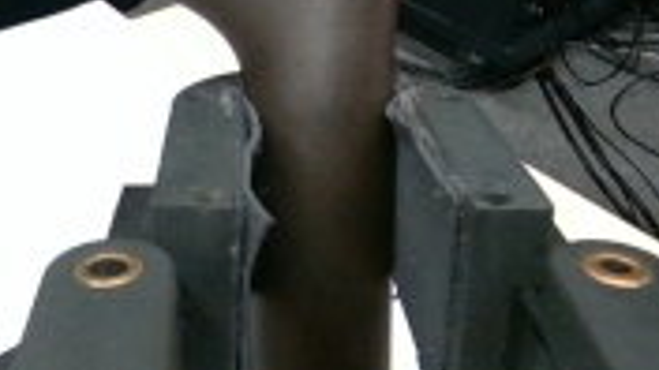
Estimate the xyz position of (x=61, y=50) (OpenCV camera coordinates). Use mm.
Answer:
(-146, -73, 425)

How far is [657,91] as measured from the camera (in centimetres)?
166.9

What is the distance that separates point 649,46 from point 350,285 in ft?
6.147

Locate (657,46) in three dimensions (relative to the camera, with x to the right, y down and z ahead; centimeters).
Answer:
(70.3, -30.4, 180.9)

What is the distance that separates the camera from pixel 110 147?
365 mm

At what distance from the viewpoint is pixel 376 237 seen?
0.093 meters

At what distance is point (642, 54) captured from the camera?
1780mm

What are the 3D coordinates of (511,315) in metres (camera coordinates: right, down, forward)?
(0.017, 0.012, 0.080)

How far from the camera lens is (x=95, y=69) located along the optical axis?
1.362ft

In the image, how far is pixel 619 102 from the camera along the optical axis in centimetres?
162.5

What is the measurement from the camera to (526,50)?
5.261ft

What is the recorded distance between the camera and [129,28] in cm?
45.1

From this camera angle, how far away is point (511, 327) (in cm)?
8.0
